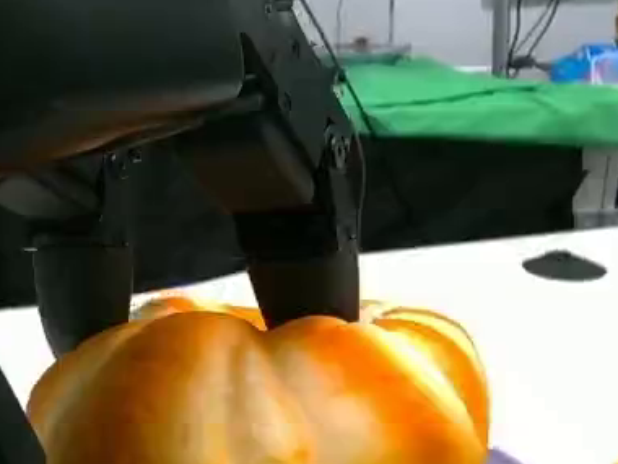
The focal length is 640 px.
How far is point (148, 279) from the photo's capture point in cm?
71.5

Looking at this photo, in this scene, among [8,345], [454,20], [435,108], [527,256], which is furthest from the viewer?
[454,20]

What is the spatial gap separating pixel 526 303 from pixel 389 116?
1.236 feet

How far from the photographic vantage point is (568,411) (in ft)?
1.06

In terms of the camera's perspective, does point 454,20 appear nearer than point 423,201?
No

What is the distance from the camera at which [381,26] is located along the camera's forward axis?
2.09m

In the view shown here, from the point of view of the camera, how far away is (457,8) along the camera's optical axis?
6.872ft

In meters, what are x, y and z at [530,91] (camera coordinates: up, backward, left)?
(0.176, -0.843, -0.278)

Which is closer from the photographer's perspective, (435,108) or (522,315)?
(522,315)

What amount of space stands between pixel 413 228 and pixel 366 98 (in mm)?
178

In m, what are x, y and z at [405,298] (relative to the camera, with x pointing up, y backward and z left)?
(-0.048, -0.465, -0.068)

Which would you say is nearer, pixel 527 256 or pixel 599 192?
pixel 527 256

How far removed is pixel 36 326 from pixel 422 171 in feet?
1.69

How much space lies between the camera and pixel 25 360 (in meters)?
0.37

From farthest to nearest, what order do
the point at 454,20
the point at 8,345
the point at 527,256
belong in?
the point at 454,20, the point at 527,256, the point at 8,345

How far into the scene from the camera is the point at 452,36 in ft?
6.95

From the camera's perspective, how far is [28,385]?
34.1cm

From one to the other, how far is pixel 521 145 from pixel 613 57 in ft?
1.58

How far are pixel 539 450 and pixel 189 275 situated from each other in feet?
1.66

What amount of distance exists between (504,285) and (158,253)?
0.39 meters

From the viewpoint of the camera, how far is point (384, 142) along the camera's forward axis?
0.78m

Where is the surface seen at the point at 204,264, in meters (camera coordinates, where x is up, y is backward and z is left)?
(-0.038, -0.734, 0.121)

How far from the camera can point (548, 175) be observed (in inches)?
32.56
